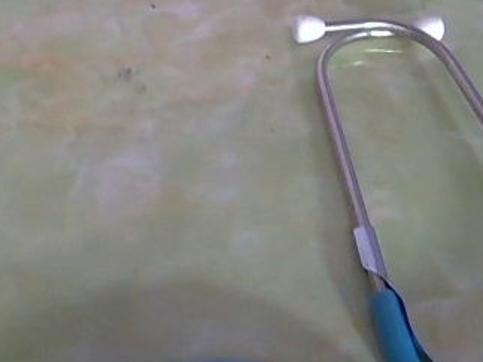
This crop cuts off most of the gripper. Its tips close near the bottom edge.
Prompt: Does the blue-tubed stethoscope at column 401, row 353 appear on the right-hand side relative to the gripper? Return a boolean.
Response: true

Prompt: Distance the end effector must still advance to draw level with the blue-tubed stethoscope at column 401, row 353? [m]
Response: ~0.050 m

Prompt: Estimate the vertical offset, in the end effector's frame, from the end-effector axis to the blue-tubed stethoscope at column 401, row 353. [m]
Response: 0.050 m down

